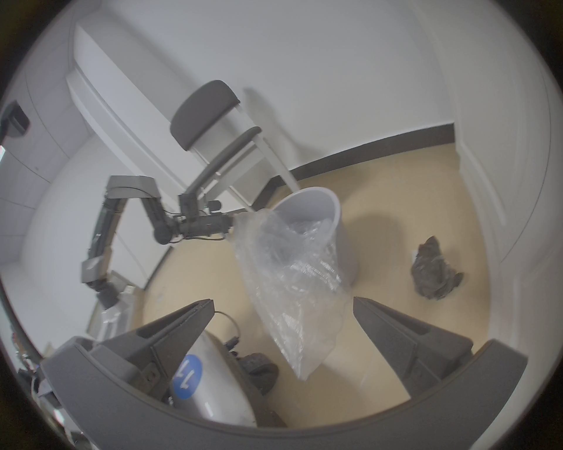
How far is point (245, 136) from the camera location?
0.39m

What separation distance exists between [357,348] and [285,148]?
3.177 feet

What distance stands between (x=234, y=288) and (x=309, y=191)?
60.1 cm

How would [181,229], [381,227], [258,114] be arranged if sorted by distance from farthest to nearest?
[258,114], [381,227], [181,229]

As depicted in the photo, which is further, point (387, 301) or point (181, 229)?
point (181, 229)

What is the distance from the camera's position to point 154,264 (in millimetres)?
2241

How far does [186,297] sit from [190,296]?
2.94 inches

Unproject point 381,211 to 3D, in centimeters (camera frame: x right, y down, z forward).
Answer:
(34.9, -5.0, 47.0)

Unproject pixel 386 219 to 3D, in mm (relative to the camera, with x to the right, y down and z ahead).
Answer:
(344, -19, 440)

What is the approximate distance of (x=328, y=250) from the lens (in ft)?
0.79

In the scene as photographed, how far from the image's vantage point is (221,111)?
1.965 feet

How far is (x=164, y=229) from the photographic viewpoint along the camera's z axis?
0.34 meters

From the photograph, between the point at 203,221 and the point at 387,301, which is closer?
the point at 387,301

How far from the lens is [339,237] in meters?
0.27

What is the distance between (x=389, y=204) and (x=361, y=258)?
0.746ft

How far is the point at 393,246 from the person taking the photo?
37.6 centimetres

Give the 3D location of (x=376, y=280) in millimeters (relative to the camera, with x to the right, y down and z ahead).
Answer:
(254, 148, 353)

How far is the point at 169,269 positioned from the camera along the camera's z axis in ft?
5.83

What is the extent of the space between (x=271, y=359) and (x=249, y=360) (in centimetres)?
11.6

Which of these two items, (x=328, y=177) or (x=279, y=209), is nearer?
(x=279, y=209)

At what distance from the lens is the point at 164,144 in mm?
911

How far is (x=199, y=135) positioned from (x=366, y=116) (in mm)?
810

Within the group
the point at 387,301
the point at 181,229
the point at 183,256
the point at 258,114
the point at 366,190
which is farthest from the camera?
the point at 183,256
